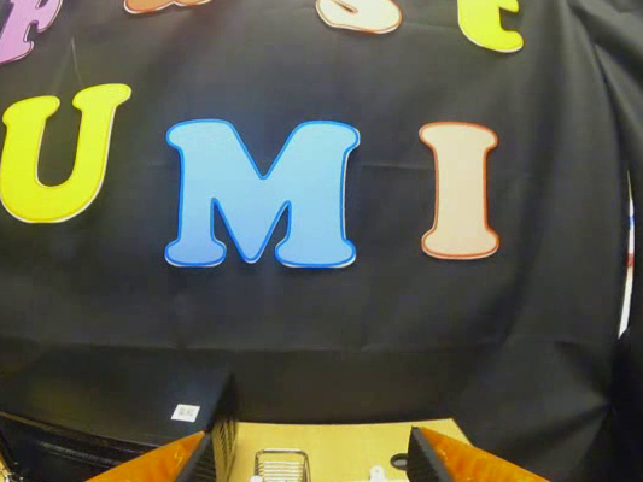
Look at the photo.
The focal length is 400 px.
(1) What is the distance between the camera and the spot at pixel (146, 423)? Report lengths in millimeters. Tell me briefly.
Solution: 366 millimeters, roughly.
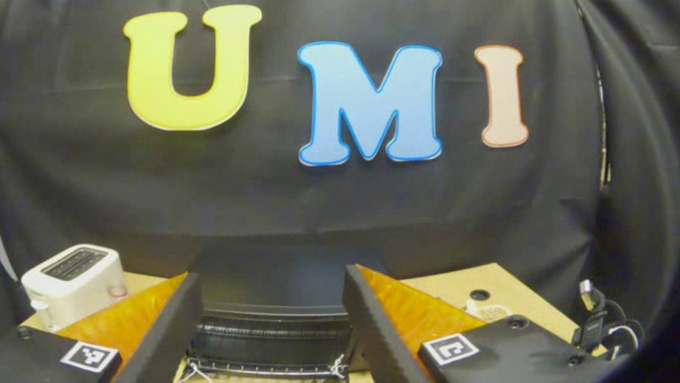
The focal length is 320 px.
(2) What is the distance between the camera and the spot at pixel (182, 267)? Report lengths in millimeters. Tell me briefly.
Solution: 727 millimeters, roughly.
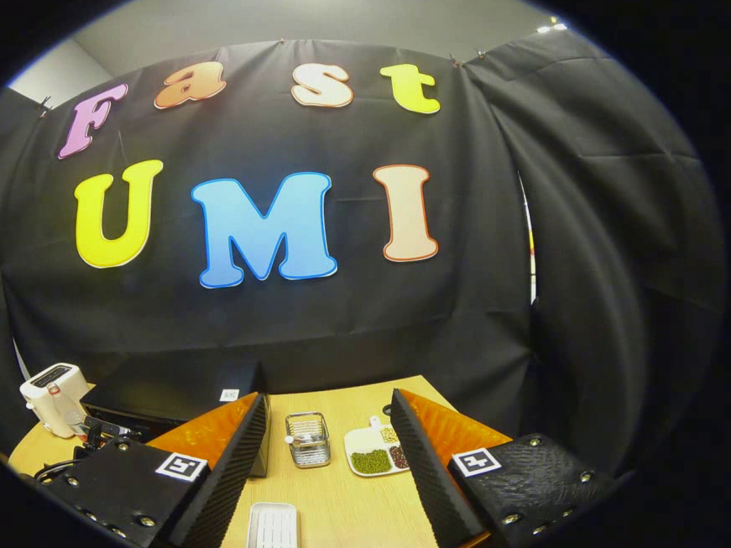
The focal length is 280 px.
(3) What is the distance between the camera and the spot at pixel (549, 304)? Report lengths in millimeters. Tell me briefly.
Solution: 707 millimeters, roughly.
